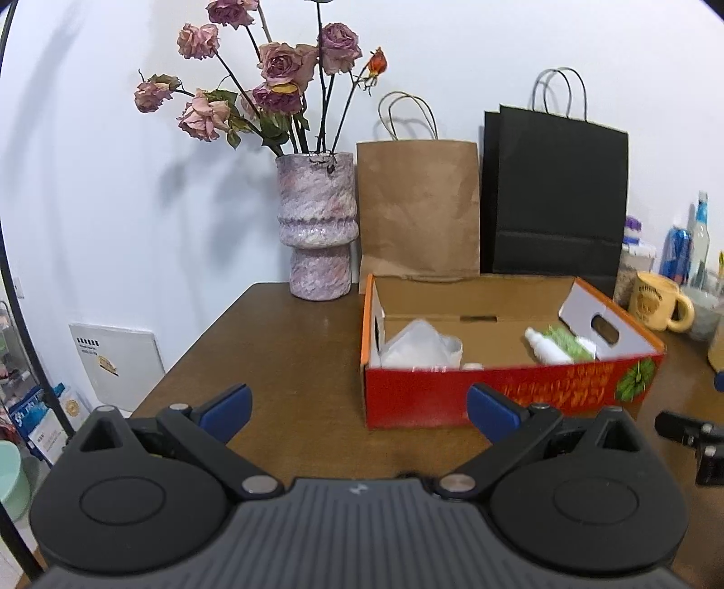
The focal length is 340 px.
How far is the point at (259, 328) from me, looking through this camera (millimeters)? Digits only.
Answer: 482
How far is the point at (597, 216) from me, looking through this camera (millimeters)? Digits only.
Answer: 452
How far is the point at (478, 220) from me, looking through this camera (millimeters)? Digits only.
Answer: 532
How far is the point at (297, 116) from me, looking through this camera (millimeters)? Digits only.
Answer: 421
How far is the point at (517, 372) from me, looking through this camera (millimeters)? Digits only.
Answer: 257
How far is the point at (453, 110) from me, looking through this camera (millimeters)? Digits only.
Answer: 520
